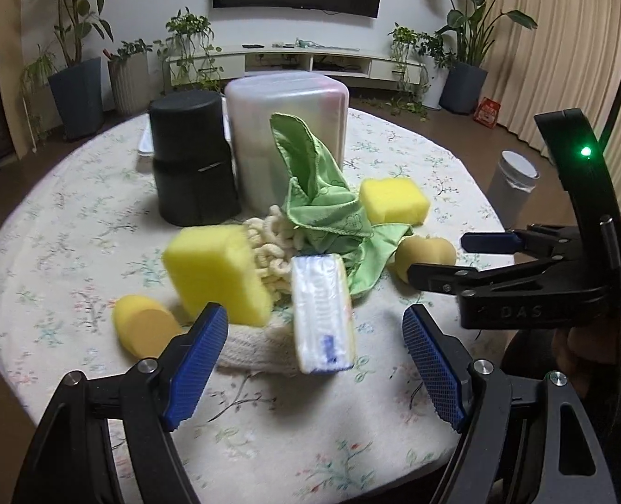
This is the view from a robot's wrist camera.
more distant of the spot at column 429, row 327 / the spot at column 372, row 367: The spot at column 372, row 367
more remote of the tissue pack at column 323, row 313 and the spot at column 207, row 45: The spot at column 207, row 45
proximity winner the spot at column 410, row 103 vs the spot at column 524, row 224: The spot at column 524, row 224
